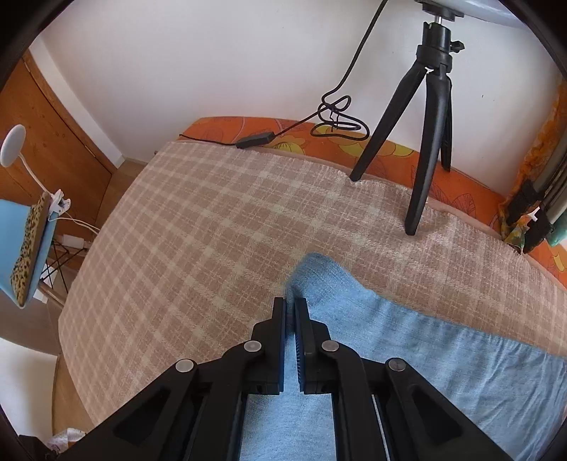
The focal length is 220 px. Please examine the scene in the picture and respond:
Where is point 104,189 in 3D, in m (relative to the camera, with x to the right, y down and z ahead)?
(-1.226, -0.382, 1.053)

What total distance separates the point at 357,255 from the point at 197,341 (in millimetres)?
183

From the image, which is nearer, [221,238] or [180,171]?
[221,238]

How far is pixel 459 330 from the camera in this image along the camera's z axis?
5.46 inches

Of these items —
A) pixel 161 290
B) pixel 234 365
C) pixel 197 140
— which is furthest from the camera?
pixel 197 140

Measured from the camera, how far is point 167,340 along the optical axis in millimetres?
203

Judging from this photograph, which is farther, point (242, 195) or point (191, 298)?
point (242, 195)

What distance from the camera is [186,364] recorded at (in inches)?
2.45

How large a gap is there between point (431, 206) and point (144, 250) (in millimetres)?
381

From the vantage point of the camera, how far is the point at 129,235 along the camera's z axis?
29.5cm

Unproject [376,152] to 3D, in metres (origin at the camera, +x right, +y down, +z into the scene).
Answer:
(0.093, -0.097, 0.199)

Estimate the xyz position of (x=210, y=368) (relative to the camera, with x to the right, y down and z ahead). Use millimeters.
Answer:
(-27, 43, 65)

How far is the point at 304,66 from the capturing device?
0.223m

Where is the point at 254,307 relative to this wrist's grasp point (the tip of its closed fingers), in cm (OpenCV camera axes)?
(-3.1, 2.2, 7.2)

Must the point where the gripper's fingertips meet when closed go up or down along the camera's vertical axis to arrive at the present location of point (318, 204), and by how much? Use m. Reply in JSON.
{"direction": "up", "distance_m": 0.083}

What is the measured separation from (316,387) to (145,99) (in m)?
0.755

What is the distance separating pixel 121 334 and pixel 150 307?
0.074 meters

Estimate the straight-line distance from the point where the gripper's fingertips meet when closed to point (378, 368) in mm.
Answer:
72

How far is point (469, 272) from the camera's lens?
16.9 cm

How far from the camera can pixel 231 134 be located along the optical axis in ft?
1.174

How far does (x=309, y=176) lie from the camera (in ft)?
0.839

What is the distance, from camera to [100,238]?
0.322 m

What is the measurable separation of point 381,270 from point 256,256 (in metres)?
0.126

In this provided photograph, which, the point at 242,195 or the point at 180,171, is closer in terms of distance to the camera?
the point at 242,195

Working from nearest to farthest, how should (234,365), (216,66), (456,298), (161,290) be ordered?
(234,365)
(456,298)
(161,290)
(216,66)

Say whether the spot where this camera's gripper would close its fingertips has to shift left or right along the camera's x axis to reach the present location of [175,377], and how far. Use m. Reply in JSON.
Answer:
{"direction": "left", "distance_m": 0.037}

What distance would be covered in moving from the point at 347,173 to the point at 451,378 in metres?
0.251
